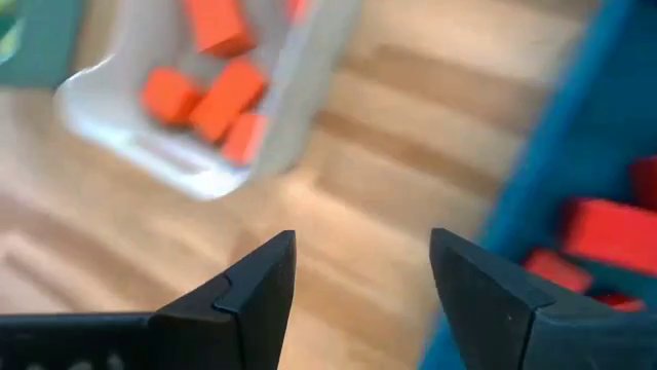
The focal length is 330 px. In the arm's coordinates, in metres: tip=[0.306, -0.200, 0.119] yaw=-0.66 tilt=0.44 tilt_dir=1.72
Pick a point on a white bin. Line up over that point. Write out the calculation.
White bin: pixel (295, 54)
Spot straight below the gripper: (410, 202)
Error right in the picture ≈ -0.050 m
Error up in the picture ≈ 0.080 m
Picture right, in the arm's axes = (cos(yaw), sin(yaw)) = (cos(-0.66), sin(-0.66)) = (0.790, -0.613)
Picture up, in the arm's axes = (-sin(yaw), cos(yaw)) = (0.613, 0.790)
Move = error right × picture right + error up × picture up = -0.050 × (0.790, -0.613) + 0.080 × (0.613, 0.790) = (0.010, 0.094) m
Goal = tip + move = (0.306, -0.200) + (0.010, 0.094) = (0.316, -0.106) m
Distance to move = √(0.010² + 0.094²) = 0.095 m
Lined up before the move (within 0.02 m)? 0.095 ≥ 0.02, so no
